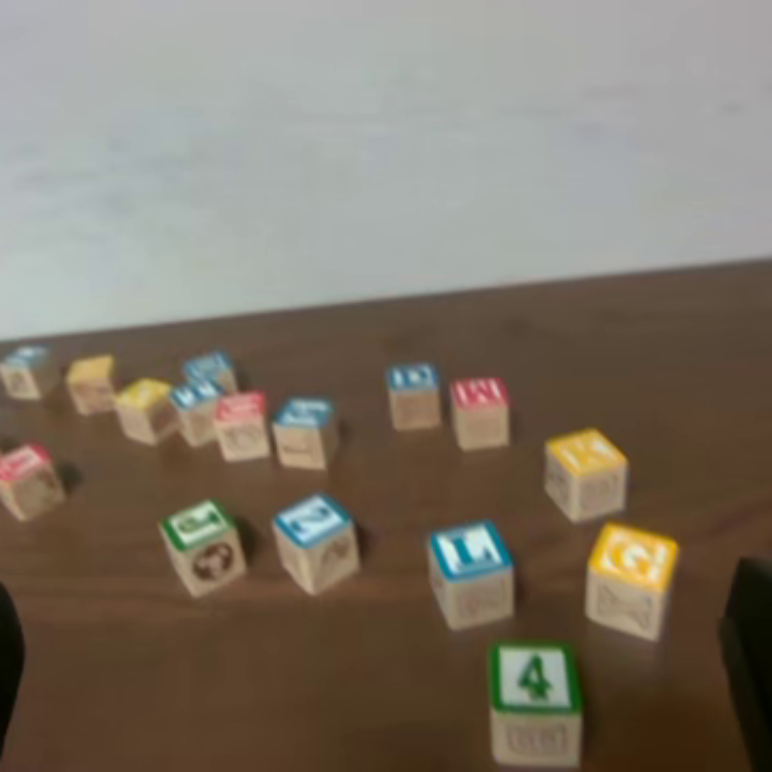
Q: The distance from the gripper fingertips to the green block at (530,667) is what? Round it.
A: 7 inches
